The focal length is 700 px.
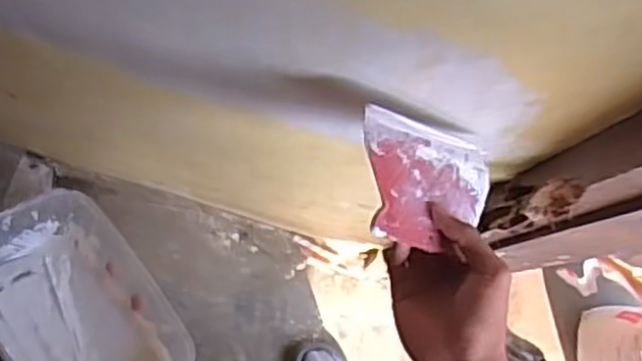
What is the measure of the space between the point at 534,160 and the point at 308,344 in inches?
33.93

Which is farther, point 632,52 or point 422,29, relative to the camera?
point 422,29

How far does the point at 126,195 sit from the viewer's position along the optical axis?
138.0 cm

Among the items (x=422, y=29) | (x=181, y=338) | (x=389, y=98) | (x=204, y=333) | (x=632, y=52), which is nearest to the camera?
(x=632, y=52)

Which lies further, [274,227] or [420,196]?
[274,227]

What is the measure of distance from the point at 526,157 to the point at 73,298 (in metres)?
0.39

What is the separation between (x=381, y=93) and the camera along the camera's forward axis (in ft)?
1.87

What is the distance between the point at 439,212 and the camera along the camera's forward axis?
534 mm

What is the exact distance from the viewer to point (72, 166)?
54.23 inches

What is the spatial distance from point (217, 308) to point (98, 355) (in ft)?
2.84

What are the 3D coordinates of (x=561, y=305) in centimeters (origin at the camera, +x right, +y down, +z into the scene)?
(48.2, 25.4, 149.7)

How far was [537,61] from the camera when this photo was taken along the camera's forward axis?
45.2cm

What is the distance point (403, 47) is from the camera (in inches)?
19.01

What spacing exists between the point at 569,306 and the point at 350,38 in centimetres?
117.3

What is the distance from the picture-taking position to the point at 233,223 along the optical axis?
1.43 m

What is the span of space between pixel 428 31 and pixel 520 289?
3.763ft

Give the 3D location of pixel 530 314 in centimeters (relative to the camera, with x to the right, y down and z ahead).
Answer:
(42.2, 27.3, 149.6)

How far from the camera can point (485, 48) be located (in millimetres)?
453

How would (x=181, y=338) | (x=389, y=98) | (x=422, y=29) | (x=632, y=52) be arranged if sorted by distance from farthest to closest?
(x=389, y=98)
(x=181, y=338)
(x=422, y=29)
(x=632, y=52)

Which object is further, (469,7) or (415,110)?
(415,110)

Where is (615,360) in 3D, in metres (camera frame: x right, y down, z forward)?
(0.518, 0.319, 1.319)

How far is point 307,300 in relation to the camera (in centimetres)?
140.8

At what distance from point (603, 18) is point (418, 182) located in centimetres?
19.6
